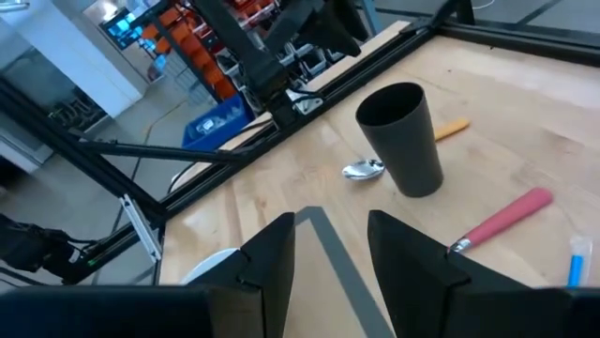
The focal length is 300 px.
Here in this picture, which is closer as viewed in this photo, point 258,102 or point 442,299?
point 442,299

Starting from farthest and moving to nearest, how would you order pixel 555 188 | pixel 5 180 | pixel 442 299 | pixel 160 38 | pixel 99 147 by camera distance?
1. pixel 5 180
2. pixel 160 38
3. pixel 99 147
4. pixel 555 188
5. pixel 442 299

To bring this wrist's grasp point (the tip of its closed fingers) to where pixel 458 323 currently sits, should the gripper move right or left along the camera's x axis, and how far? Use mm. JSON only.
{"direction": "right", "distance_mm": 18}

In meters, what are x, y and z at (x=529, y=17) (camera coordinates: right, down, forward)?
(1.458, -0.979, 1.922)

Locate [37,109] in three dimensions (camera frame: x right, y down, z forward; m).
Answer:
(-0.444, -0.104, 0.508)

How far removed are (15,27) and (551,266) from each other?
583.1 cm

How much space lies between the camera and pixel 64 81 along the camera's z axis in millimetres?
4518

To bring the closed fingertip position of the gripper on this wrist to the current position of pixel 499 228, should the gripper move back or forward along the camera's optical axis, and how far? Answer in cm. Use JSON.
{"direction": "forward", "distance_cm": 19.9}

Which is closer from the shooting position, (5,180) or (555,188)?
(555,188)

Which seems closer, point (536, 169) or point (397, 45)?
point (536, 169)

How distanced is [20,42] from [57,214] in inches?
97.04

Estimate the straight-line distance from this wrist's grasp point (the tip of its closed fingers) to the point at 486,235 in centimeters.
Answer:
27.3

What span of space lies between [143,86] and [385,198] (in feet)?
17.66

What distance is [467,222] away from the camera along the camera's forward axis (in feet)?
1.10

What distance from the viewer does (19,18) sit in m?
3.98

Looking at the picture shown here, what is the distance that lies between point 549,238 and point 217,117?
2.40m

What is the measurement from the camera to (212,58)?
7.862 feet

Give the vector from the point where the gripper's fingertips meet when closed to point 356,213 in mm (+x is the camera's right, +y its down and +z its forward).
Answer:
(67, 41, 315)

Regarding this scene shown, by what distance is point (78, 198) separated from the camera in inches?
149.11

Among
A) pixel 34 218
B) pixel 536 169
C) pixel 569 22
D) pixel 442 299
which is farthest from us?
pixel 34 218

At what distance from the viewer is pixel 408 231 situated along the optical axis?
0.09m

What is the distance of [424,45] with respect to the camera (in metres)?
0.64

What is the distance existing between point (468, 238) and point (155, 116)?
16.189 ft

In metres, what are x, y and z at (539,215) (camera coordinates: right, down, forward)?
(0.240, 0.044, 0.302)

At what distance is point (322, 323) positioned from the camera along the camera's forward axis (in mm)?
341

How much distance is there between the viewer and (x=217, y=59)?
215.5cm

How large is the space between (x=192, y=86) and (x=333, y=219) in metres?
2.54
